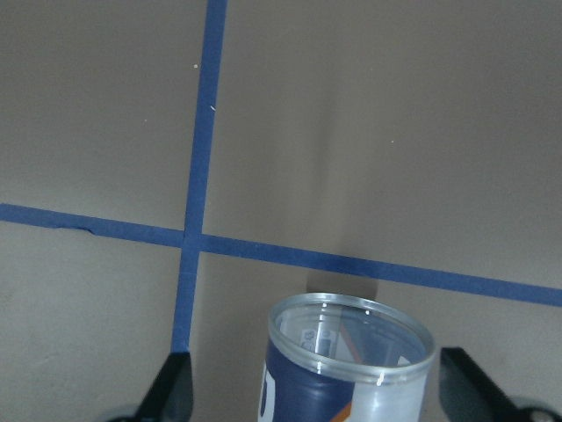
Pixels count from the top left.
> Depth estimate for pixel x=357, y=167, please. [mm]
Roughly 210mm.
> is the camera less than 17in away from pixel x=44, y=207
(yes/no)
Yes.
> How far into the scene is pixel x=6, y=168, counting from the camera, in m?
Estimated at 0.216m.
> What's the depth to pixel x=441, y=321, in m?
0.220m.
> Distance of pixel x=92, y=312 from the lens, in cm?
Maybe 22.5cm.
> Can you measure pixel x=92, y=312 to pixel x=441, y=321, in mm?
roughly 191mm
